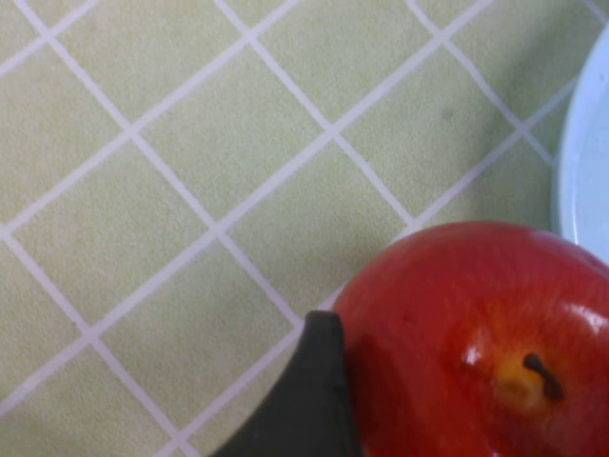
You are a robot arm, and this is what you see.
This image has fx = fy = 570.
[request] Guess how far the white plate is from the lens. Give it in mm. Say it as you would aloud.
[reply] one hundred eighty-two millimetres
